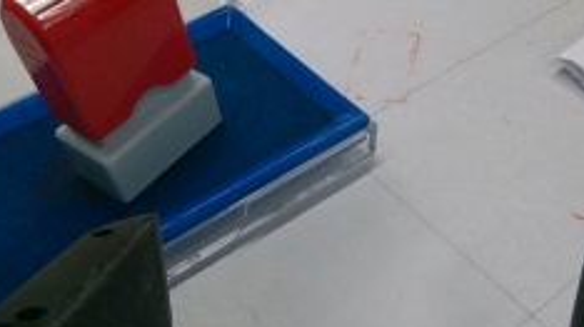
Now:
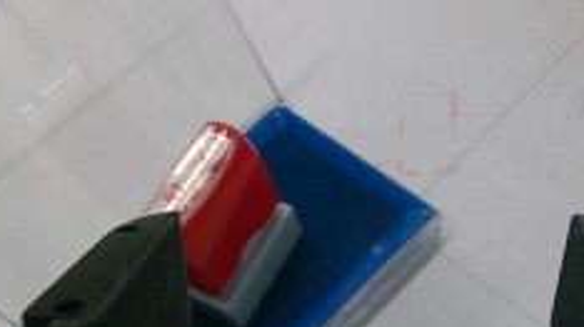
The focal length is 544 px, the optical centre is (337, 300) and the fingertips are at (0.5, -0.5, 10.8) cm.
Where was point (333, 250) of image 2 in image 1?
[251, 142]
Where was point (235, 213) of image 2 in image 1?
[131, 50]
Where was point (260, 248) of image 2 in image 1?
[163, 109]
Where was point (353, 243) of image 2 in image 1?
[274, 137]
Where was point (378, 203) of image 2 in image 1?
[311, 105]
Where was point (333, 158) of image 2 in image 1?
[273, 58]
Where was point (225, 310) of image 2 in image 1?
[107, 165]
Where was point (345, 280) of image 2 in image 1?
[255, 170]
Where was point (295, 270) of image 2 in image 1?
[204, 155]
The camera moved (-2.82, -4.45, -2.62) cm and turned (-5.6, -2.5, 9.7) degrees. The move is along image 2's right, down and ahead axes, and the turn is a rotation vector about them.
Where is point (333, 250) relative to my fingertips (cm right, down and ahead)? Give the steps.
In image 1: (251, 142)
Lens distortion: small
With the camera's turn undone = (251, 142) rotated by (5.6, 2.5, -9.7) degrees = (242, 100)
Parallax in y = 100 - 250 = -150 px
Pixels from centre = 100 - 300 = -200 px
Depth = (focal length × move down - pixels from centre × move ahead) / parallax = (544 × (-4.45) - (-200) × (-2.62)) / (-150) = (-2420.8 - 524) / (-150) = -2944.8 / (-150) = 19.6 cm
Right of the camera = (x - centre x) × depth / focal length = (333 - 337) × 19.6 / 544 = -0.1 cm
Down from the camera = (y - centre y) × depth / focal length = (250 - 300) × 19.6 / 544 = -1.8 cm
Offset = (right, down, depth) - fingertips = (-0.1, -1.8, 19.6) - (0.5, -0.5, 10.8) = (-0.6, -1.3, 8.8) cm
If I closed now, would that point be between the fingertips? no
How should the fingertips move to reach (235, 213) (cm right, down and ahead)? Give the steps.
In image 1: (131, 50)
Lens distortion: small
With the camera's turn undone = (131, 50) rotated by (5.6, 2.5, -9.7) degrees = (104, 26)
Parallax in y = 26 - 213 = -187 px
Pixels from centre = 26 - 300 = -274 px
Depth = (focal length × move down - pixels from centre × move ahead) / parallax = (544 × (-4.45) - (-274) × (-2.62)) / (-187) = (-2420.8 - 717.88) / (-187) = -3138.68 / (-187) = 16.8 cm
Right of the camera = (x - centre x) × depth / focal length = (235 - 337) × 16.8 / 544 = -3.2 cm
Down from the camera = (y - centre y) × depth / focal length = (213 - 300) × 16.8 / 544 = -2.7 cm
Offset = (right, down, depth) - fingertips = (-3.2, -2.7, 16.8) - (0.5, -0.5, 10.8) = (-3.7, -2.2, 6.0) cm
If I closed now, would that point be between the fingertips? no
